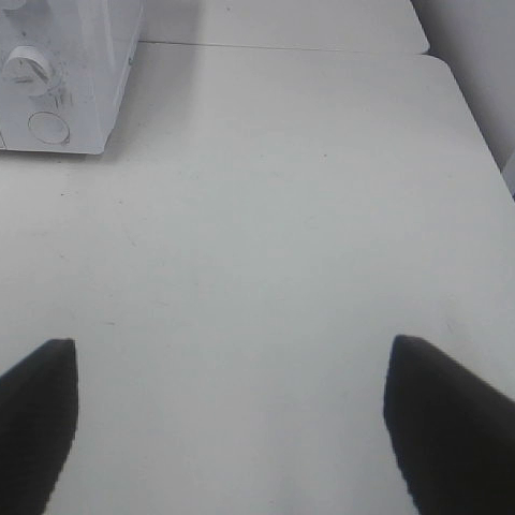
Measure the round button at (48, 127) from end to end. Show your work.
Physical size ~ 3.6 cm
Opposite edges: (29, 127), (68, 127)
Size in the image = 68 - 29 = 39 px
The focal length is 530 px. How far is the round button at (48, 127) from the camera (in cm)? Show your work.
Distance = focal length * physical size / size in the image = 530 * 3.6 / 39 = 48.9 cm
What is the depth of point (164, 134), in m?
0.574
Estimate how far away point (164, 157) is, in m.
0.550
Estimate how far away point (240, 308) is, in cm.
42.9
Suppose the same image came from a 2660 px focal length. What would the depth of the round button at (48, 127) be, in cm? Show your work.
Distance = focal length * physical size / size in the image = 2660 * 3.6 / 39 = 245.5 cm
